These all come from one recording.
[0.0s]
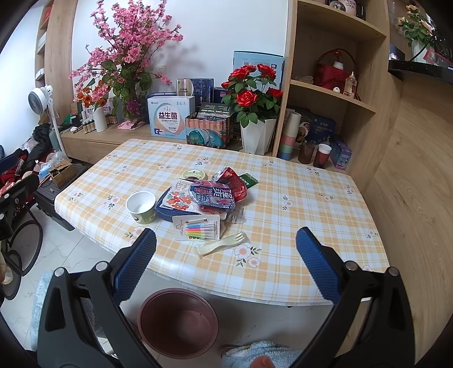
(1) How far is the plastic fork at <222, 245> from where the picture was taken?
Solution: 38.7 cm.
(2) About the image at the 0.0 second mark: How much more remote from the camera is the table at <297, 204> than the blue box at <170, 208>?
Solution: 11.6 cm.
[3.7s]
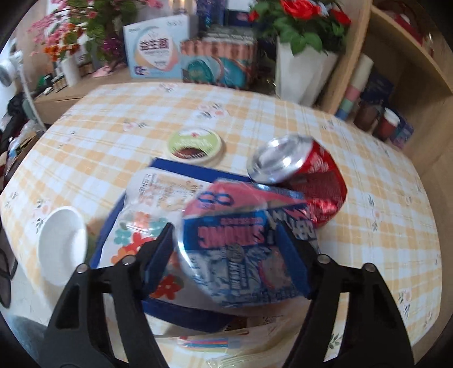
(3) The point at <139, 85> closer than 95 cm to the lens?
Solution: Yes.
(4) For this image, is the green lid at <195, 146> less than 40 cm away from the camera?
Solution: Yes.
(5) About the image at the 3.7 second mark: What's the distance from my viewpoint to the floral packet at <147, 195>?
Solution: 15.1 cm.
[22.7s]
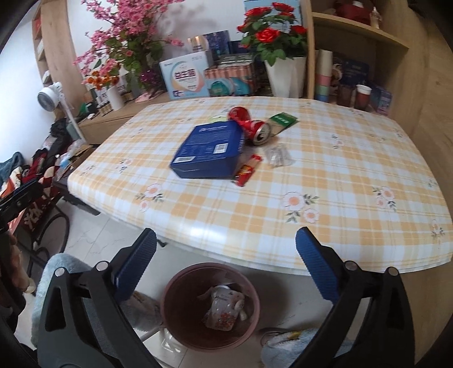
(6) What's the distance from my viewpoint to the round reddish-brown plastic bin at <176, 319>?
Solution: 36.6 cm.
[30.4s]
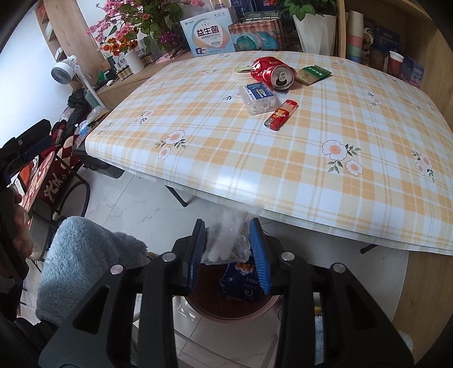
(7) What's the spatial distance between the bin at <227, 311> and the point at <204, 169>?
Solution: 36.8 cm.
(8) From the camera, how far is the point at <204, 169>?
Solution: 24.9 cm.
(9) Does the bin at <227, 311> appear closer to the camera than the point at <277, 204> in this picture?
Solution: No.
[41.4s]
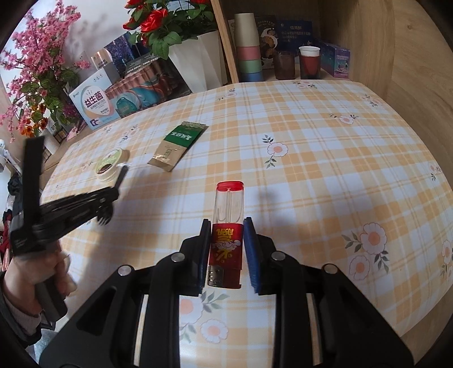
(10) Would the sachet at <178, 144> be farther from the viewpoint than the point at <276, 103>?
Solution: No.
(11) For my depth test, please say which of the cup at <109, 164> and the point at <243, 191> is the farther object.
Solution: The cup at <109, 164>.
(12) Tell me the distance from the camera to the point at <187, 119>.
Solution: 35.9 cm.
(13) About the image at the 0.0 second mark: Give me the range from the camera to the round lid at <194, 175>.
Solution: 59.1 cm.
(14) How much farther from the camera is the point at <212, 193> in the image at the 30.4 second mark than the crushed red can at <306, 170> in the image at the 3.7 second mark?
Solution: 11.9 cm.
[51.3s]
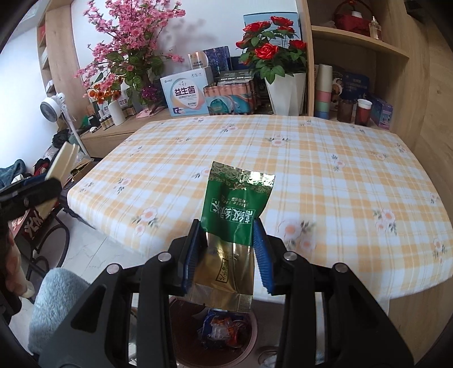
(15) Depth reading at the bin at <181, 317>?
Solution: 41.7 cm.
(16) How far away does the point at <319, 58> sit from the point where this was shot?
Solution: 63.0 cm.
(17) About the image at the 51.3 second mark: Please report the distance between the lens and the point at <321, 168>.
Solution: 35.6 cm.
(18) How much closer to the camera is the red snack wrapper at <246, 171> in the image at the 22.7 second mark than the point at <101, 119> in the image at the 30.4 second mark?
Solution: 54.4 cm.
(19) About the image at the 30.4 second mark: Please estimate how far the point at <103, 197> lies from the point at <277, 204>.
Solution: 124.0 cm.
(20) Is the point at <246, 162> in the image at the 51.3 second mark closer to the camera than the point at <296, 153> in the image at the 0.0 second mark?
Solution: Yes.
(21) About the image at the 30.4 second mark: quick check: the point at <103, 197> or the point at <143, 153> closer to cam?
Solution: The point at <143, 153>.
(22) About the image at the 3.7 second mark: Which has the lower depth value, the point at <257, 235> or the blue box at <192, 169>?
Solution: The point at <257, 235>.
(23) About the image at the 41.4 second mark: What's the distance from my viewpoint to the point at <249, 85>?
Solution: 41.1 cm.
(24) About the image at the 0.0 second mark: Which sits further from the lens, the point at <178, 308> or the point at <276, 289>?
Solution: The point at <178, 308>.
